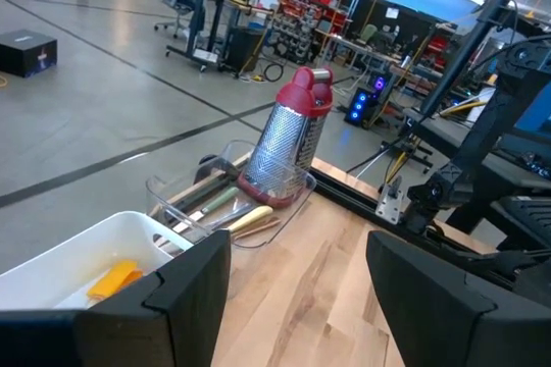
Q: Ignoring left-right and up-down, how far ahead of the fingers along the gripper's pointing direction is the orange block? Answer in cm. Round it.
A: I'd say 23 cm.
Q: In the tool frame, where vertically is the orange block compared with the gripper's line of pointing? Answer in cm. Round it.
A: Nudge it 18 cm down.
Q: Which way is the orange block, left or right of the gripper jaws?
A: From what I can see, left.
